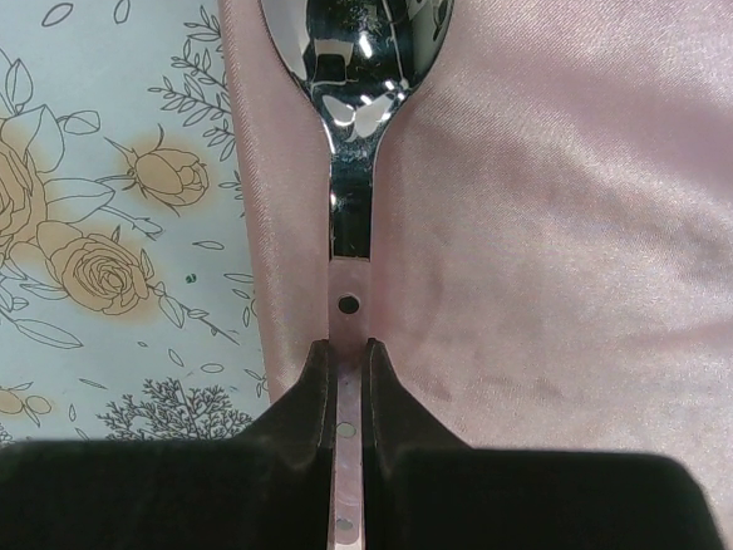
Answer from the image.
Is the camera more than 160 millimeters away from the surface at x=687, y=47?
Answer: nope
Which is closer to where the photo was taken from, the surface at x=562, y=114 or the surface at x=308, y=431?
Answer: The surface at x=308, y=431 sits closer.
What depth does the camera see the surface at x=520, y=229 at?
Answer: Somewhere near 141 millimeters.
Could you estimate how far the surface at x=660, y=177 is from the camera?
Answer: About 135 millimeters from the camera.
camera to the surface at x=531, y=152 distance pls
Answer: Maybe 131 millimeters.
Give me the depth of the surface at x=713, y=196.
Answer: Somewhere near 138 millimeters.
